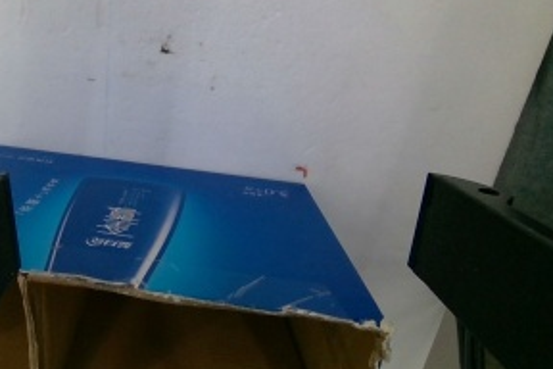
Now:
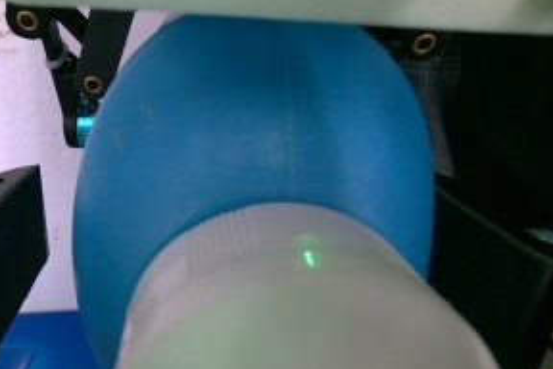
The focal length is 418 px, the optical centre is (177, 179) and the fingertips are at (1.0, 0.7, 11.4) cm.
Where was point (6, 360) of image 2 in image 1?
[157, 190]
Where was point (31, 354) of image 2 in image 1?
[181, 192]
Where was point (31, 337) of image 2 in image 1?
[177, 181]
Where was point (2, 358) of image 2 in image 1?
[152, 189]
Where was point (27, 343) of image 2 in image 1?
[174, 184]
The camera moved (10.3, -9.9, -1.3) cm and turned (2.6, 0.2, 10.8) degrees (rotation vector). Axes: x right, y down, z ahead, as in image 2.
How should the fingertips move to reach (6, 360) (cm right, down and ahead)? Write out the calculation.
Match in image 1: (157, 190)
Lens distortion: small
Without the rotation = (157, 190) rotated by (-2.6, -0.2, -10.8) degrees = (160, 213)
Shift in x = 160 - 6 = 154 px
Pixels from centre = 160 - 177 = -17 px
Depth = (focal length × move right - pixels from centre × move ahead) / shift = (418 × 10.3 - (-17) × (-1.3)) / 154 = (4305.4 - 22.1) / 154 = 4283.3 / 154 = 27.8 cm
Right of the camera = (x - centre x) × depth / focal length = (6 - 177) × 27.8 / 418 = -11.4 cm
Down from the camera = (y - centre y) × depth / focal length = (360 - 179) × 27.8 / 418 = 12.0 cm
From the fingertips = (right, down, depth) - fingertips = (-11.4, 12.0, 27.8) - (1.0, 0.7, 11.4) = (-12.4, 11.3, 16.4) cm
Between the fingers? no
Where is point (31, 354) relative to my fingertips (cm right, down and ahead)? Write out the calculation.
Match in image 1: (181, 192)
Lens distortion: small
Without the rotation = (181, 192) rotated by (-2.6, -0.2, -10.8) degrees = (184, 210)
Shift in x = 184 - 31 = 153 px
Pixels from centre = 184 - 177 = 7 px
Depth = (focal length × move right - pixels from centre × move ahead) / shift = (418 × 10.3 - 7 × (-1.3)) / 153 = (4305.4 - (-9.1)) / 153 = 4314.5 / 153 = 28.2 cm
Right of the camera = (x - centre x) × depth / focal length = (31 - 177) × 28.2 / 418 = -9.8 cm
Down from the camera = (y - centre y) × depth / focal length = (354 - 179) × 28.2 / 418 = 11.8 cm
From the fingertips = (right, down, depth) - fingertips = (-9.8, 11.8, 28.2) - (1.0, 0.7, 11.4) = (-10.8, 11.1, 16.8) cm
Between the fingers? no
